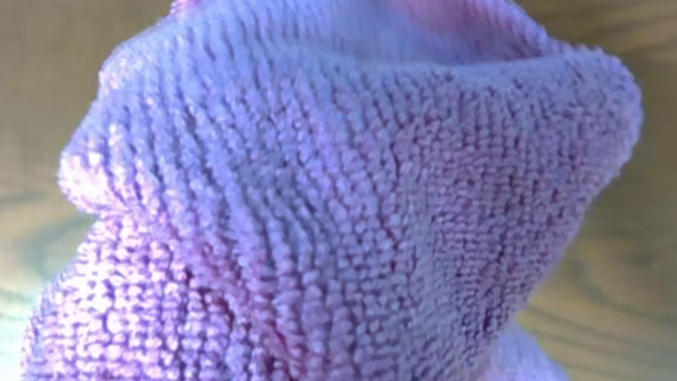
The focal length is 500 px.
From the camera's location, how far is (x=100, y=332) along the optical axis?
0.064 metres

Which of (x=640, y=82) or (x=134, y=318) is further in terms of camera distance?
(x=640, y=82)

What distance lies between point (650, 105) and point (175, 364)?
455 millimetres

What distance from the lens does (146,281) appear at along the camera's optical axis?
6.5 cm

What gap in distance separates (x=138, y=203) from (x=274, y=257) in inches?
0.75

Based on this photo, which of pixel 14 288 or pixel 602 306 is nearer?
pixel 14 288

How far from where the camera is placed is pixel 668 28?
0.418 m

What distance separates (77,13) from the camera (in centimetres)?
38.3

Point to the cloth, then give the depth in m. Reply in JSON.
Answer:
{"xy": [341, 209], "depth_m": 0.072}

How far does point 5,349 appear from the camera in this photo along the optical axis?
0.349m

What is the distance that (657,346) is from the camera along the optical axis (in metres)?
0.383

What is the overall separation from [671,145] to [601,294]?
14.0cm

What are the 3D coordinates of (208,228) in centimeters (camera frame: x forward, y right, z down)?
(6.5, -1.7, 0.5)

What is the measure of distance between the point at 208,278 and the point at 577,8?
444mm

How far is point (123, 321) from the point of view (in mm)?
64

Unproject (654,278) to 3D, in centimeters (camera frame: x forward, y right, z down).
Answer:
(38.9, 25.4, 7.1)

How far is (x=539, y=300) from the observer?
1.248ft
